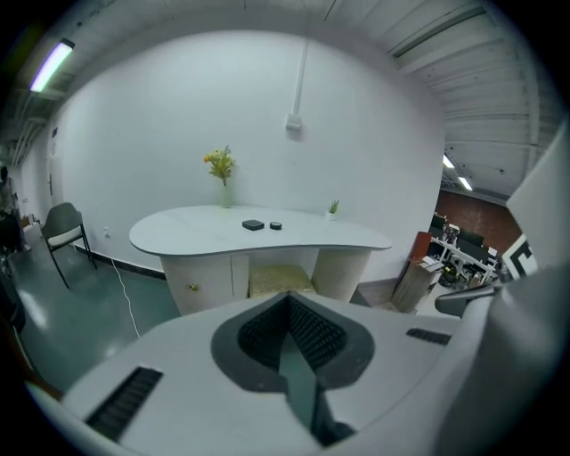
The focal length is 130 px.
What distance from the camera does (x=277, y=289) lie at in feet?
2.273

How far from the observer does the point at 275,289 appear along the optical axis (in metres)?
0.691
